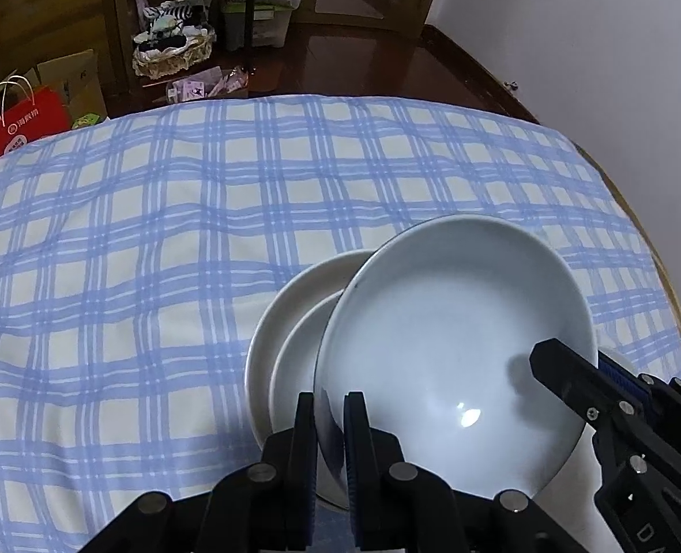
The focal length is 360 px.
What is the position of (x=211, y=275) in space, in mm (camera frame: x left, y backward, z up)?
(85, -226, 2)

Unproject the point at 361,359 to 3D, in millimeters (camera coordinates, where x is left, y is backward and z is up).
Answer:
(-8, -132, -31)

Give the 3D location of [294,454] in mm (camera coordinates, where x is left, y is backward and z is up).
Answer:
(12, -82, -45)

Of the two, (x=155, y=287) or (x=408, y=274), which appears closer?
(x=408, y=274)

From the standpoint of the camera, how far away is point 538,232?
12.55 inches

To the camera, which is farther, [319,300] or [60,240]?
[60,240]

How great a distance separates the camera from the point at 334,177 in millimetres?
304

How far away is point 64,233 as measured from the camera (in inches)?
9.04

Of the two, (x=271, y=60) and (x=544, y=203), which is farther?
(x=271, y=60)

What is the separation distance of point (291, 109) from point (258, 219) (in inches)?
5.88

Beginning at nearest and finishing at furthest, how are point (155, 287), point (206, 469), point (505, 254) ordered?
point (505, 254) → point (206, 469) → point (155, 287)

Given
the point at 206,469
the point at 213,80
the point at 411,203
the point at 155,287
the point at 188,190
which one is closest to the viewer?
the point at 206,469

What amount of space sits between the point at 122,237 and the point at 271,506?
0.795 ft

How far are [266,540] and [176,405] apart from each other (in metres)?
0.148

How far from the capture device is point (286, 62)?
1268mm

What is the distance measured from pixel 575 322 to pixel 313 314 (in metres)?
0.116

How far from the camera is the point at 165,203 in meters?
0.252

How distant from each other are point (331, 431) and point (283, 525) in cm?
4.7

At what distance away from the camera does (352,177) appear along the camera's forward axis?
30.7 centimetres

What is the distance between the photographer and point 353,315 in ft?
0.408

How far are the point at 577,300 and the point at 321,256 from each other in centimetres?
17.9

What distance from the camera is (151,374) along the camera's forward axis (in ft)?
0.625

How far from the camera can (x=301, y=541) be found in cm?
6.0
